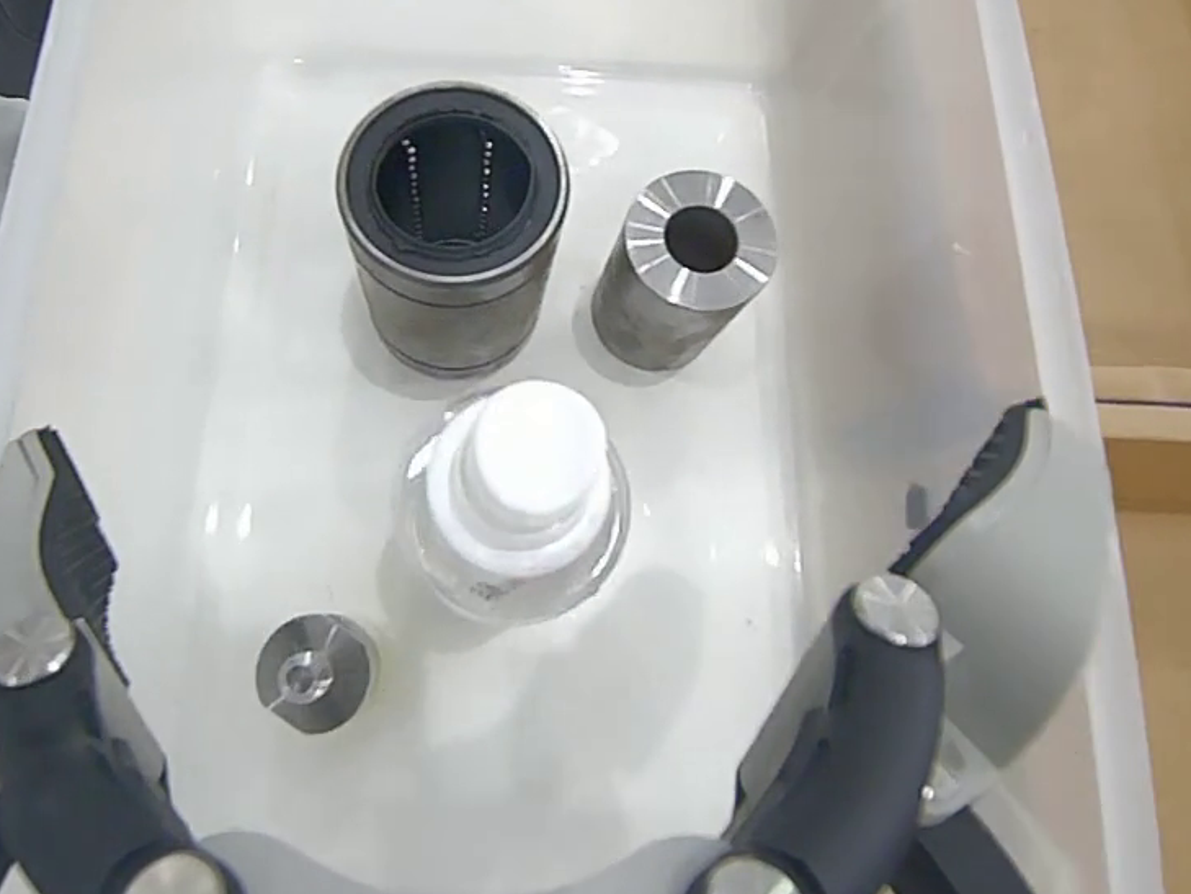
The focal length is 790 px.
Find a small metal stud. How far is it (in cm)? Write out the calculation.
Location: (319, 674)
Edges: (283, 719), (348, 621)
Size in pixels = √((348 − 283)² + (719 − 621)²) = 118 px
Actual size ≈ 2.4 cm
Depth = focal length × actual size ÷ size in pixels = 790 × 2.4 ÷ 118 = 16.1 cm
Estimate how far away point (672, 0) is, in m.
0.23
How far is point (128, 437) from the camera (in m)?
0.19
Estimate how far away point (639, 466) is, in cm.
22.7
